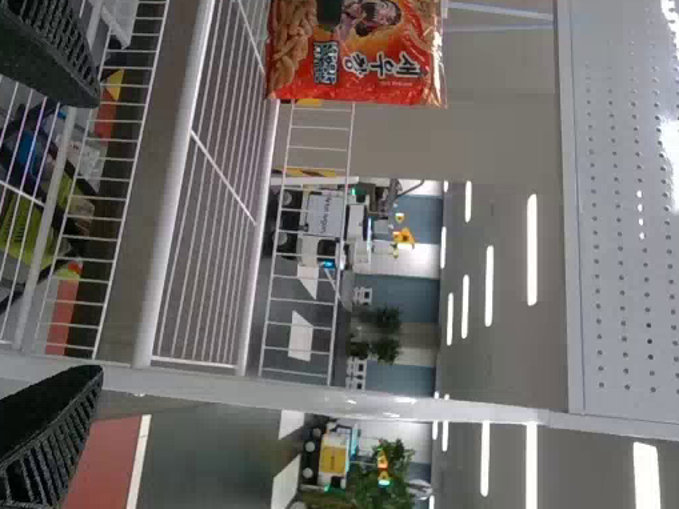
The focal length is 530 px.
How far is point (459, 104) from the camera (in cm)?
181.3
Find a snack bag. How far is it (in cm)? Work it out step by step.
Pixel: (380, 56)
Endpoints: (269, 33), (441, 41)
Size in pixels = √((441 − 269)² + (41 − 33)²) = 172 px
True size ≈ 20.5 cm
Distance from the camera = focal length × true size / size in pixels = 530 × 20.5 / 172 = 63.2 cm
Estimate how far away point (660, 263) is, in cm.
55.6
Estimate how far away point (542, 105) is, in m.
1.760
